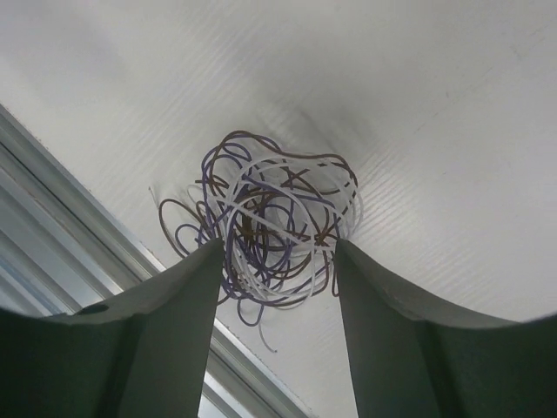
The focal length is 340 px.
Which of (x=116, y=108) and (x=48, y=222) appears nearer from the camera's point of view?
(x=116, y=108)

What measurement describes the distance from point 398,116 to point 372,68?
33 mm

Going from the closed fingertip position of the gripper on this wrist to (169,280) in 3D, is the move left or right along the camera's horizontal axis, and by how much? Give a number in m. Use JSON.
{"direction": "left", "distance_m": 0.032}

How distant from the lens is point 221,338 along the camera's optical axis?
0.864ft

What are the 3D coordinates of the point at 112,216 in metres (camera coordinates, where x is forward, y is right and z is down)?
(0.244, -0.126, 0.005)

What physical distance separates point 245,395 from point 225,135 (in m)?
0.206

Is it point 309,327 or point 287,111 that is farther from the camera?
point 309,327

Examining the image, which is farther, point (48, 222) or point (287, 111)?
point (48, 222)

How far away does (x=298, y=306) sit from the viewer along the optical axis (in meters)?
0.249

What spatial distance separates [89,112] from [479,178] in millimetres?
263

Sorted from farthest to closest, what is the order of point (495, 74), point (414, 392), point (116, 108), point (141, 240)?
point (141, 240)
point (116, 108)
point (495, 74)
point (414, 392)

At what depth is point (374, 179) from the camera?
0.735ft

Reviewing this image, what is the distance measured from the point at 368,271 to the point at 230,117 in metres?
0.152

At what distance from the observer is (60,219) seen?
249mm

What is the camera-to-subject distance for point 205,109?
0.727ft

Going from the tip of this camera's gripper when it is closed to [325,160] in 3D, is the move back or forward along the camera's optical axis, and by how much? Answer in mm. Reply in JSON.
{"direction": "forward", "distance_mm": 74}

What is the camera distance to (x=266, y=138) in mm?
221

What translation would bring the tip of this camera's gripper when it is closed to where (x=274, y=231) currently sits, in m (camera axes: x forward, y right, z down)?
(0.079, -0.006, -0.003)

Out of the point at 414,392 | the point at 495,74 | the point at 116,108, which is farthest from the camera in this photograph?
the point at 116,108

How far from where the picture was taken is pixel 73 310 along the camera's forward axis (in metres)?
0.265

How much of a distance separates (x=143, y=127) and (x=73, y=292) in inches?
5.62

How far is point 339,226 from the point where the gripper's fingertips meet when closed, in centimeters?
9.1

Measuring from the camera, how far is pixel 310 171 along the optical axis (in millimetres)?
226

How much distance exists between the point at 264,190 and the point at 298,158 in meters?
0.032

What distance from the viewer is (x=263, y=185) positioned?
213mm

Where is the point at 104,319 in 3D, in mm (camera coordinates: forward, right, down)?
(63, -34, 21)

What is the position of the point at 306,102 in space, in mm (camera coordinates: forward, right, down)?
(216, 14, -68)
